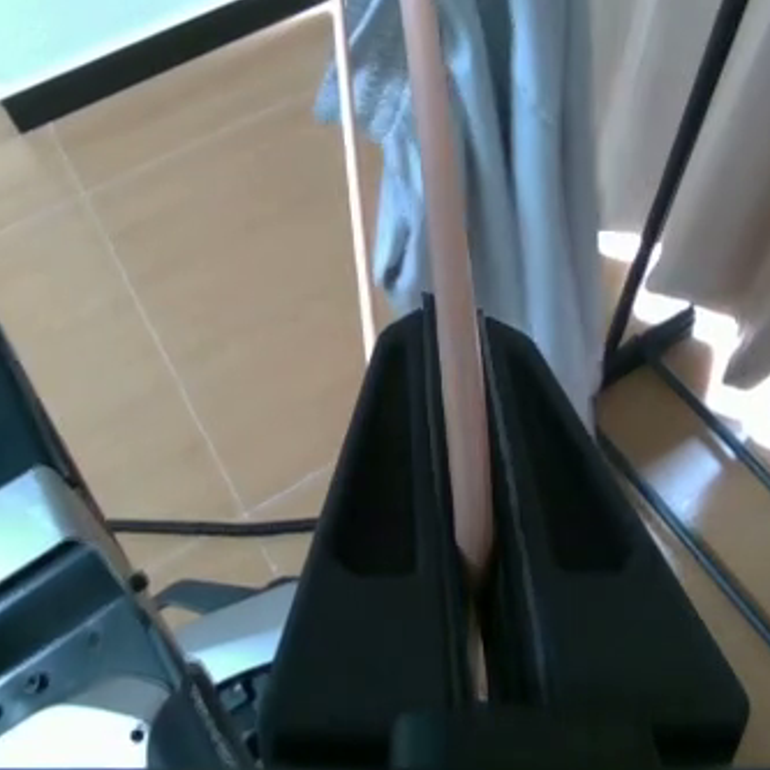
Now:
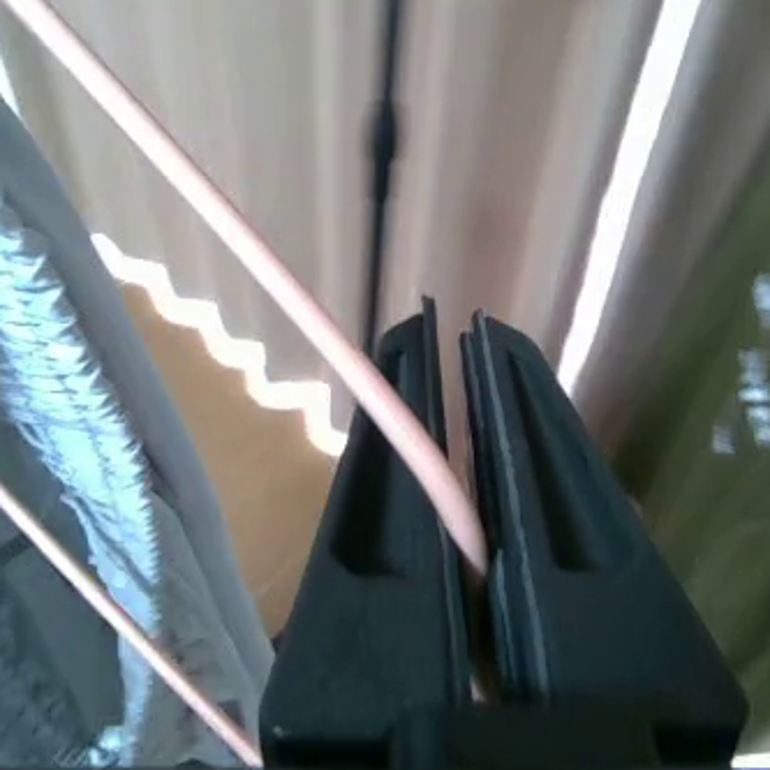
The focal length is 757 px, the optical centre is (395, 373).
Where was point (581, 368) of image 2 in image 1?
out of view
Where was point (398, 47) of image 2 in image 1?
out of view
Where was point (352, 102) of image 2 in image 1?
out of view
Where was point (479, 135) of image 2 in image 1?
out of view
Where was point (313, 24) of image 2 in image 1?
out of view
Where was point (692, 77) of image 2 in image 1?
out of view
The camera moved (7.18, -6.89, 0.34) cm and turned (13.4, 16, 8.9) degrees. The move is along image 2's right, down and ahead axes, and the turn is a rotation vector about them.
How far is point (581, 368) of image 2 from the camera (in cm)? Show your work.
In image 1: out of view, so can't triangulate
Depth by eye ≈ 86.8 cm
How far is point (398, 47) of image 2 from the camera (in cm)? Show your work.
In image 1: out of view, so can't triangulate
Depth by eye ≈ 77.5 cm
